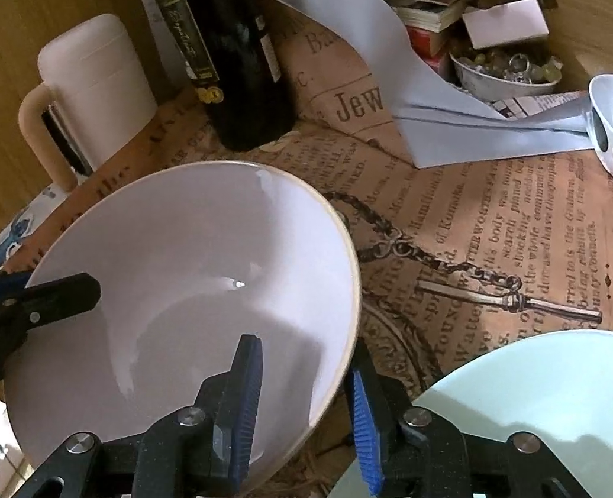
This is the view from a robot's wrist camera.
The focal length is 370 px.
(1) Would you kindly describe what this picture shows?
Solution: A pale pinkish-white bowl is tilted near black gripper fingers, with a pale green dish, a dark bottle and a light-coloured mug around it on a brown surface printed with old newspaper text and a chain.
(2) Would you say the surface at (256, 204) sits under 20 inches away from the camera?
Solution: yes
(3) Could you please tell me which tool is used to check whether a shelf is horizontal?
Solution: A spirit level
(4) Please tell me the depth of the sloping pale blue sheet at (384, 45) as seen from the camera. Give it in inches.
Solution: approx. 9.7 inches
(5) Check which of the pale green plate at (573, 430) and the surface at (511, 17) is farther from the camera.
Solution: the surface at (511, 17)
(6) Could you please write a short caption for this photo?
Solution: Black gripper fingers beside a tilted pale bowl on a newspaper-print surface.
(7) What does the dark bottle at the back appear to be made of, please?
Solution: Glass
